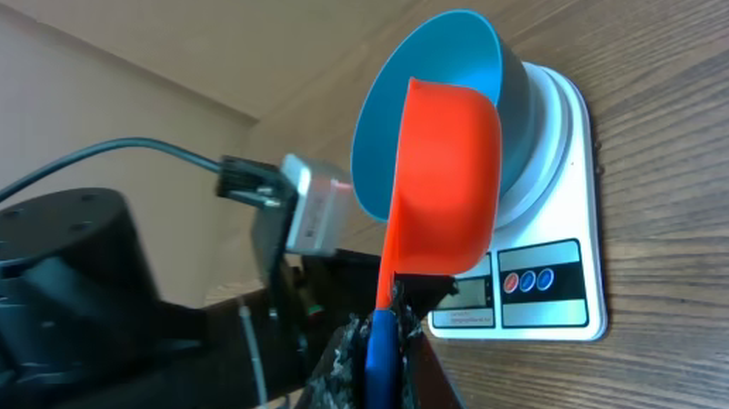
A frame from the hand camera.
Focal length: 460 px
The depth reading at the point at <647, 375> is 25.2 cm.
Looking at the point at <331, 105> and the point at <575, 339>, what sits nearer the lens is the point at <575, 339>.
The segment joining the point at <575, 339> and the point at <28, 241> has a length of 28.4 cm.
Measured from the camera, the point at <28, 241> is 17.3 cm away.
